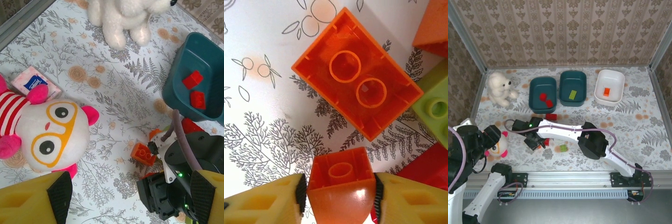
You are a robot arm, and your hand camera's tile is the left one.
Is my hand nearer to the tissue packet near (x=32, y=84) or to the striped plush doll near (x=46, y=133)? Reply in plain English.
closer: the striped plush doll
